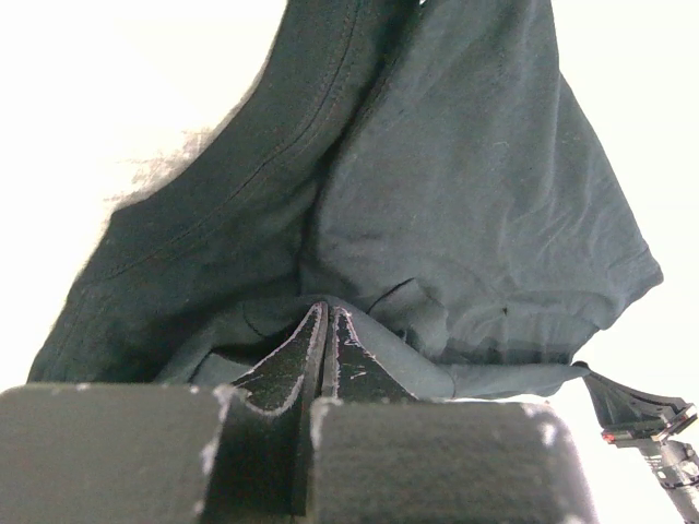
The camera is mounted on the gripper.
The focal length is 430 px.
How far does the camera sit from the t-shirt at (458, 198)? About 225 millimeters from the camera.
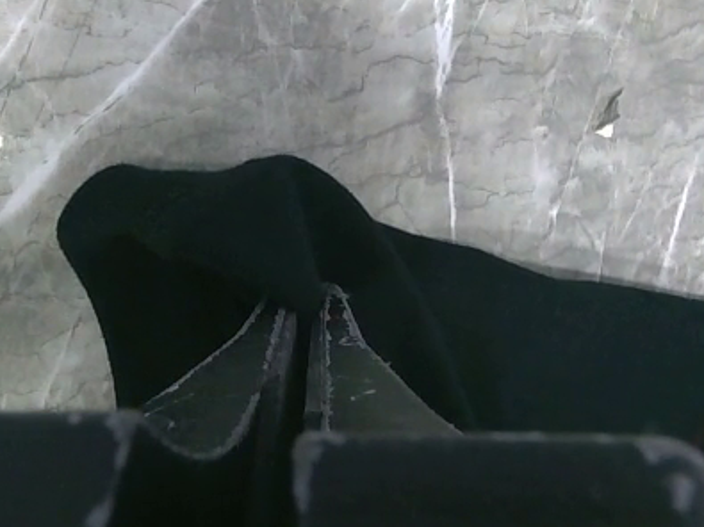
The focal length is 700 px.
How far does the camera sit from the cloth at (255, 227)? About 160 millimeters from the camera.
